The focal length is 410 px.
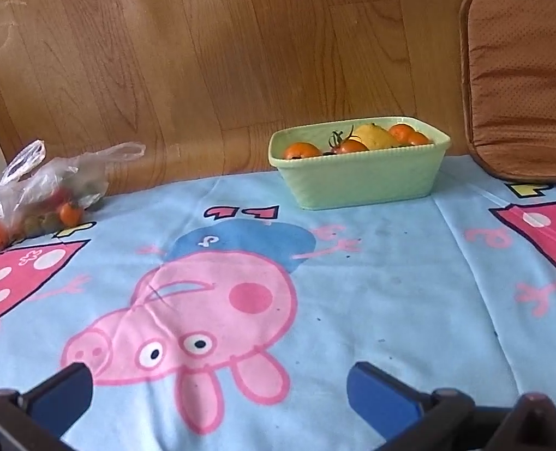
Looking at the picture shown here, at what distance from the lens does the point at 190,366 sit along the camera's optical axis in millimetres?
215

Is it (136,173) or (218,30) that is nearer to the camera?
(218,30)

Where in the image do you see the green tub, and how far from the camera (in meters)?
(359, 175), 0.350 meters

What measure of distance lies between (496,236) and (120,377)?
284 millimetres

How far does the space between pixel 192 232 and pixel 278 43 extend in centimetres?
27.4

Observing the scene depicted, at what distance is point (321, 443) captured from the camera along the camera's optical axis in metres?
0.161

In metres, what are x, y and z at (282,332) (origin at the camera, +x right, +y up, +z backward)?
(0.004, -0.062, -0.232)

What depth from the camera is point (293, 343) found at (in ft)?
0.729

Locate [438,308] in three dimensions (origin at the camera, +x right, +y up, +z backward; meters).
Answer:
(0.097, -0.047, -0.226)

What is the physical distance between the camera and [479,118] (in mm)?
473

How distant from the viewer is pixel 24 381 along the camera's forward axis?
219mm

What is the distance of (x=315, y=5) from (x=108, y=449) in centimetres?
49.1

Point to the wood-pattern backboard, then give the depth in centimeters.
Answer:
(204, 23), 47.4 centimeters

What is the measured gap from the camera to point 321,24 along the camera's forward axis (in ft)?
1.515

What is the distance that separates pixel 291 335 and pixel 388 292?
0.227ft

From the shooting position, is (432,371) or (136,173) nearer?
(432,371)

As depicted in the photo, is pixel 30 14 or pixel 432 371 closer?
pixel 432 371

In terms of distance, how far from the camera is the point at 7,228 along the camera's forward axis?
444 mm

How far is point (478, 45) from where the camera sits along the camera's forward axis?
0.436m

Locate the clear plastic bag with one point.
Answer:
(34, 202)

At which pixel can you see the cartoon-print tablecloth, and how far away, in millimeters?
(324, 246), 312 millimeters
